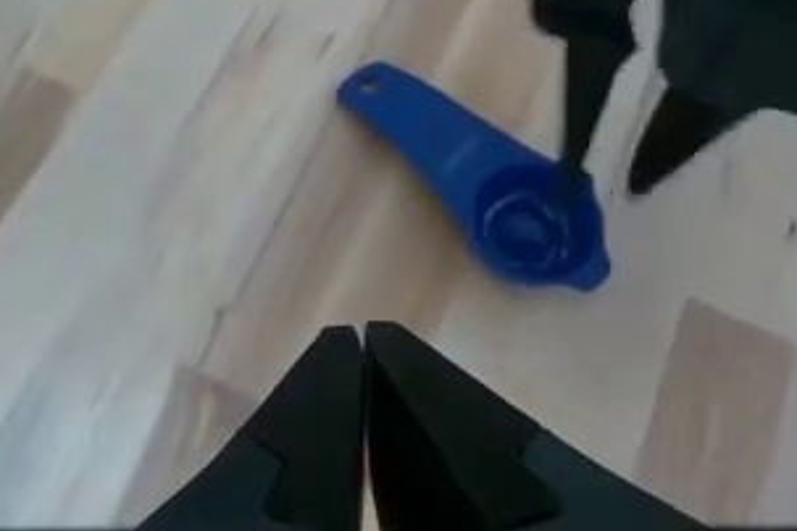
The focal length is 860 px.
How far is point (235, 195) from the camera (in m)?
0.356
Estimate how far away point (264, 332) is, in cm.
33.4
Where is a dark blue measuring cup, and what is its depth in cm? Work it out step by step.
Location: (522, 206)
Edge pixels: (372, 127), (610, 263)
Apparent span = sqrt((610 - 372)^2 + (263 - 127)^2) = 274 px
True span ≈ 10.9 cm
Depth = focal length * true span / apparent span = 860 * 10.9 / 274 = 34.2 cm
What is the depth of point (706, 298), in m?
0.349
